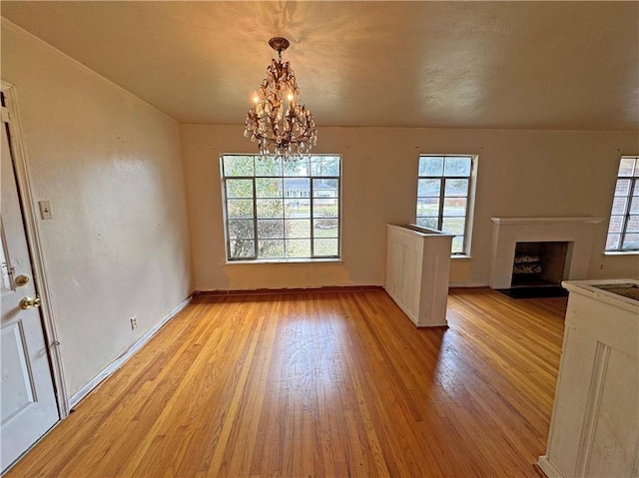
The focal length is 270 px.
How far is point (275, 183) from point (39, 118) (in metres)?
2.52

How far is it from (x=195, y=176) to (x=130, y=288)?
1.81 metres

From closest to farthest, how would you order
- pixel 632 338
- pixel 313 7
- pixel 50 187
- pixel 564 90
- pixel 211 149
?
pixel 632 338, pixel 313 7, pixel 50 187, pixel 564 90, pixel 211 149

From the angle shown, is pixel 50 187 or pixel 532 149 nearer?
pixel 50 187

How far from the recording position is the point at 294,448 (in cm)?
158

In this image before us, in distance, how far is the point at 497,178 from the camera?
4.12 metres

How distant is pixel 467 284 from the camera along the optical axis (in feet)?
14.3

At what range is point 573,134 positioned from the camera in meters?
4.09

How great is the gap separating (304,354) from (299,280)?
1.69 meters

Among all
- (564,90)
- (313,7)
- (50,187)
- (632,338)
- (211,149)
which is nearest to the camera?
(632,338)

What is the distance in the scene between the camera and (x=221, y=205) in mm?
3842

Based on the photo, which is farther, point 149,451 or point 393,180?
point 393,180

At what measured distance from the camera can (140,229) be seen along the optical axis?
272cm

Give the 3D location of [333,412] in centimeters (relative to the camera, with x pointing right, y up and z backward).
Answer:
(10, -119, -183)

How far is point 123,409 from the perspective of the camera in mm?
1870

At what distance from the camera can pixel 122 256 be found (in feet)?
8.00

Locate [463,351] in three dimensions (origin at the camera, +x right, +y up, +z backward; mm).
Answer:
(1385, -1083, -2580)

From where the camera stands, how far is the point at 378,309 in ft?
11.5

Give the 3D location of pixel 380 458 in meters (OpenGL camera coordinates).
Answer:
(0.35, -1.24, -1.51)

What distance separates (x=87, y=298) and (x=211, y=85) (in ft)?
6.53

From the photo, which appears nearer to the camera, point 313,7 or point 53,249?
point 313,7

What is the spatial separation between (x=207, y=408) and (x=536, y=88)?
12.4 ft

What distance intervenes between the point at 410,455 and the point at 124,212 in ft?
9.56
